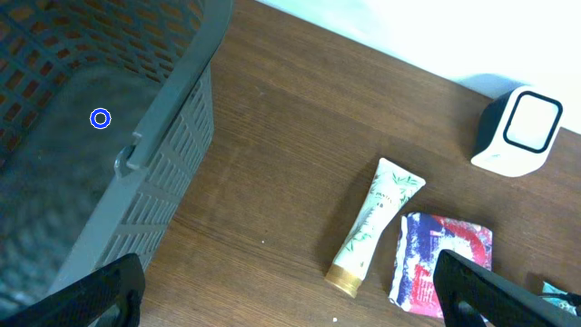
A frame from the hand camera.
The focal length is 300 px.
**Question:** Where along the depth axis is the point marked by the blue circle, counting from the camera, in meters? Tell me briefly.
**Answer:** About 0.425 m.

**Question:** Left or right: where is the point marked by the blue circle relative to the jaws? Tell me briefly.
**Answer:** Left, no doubt.

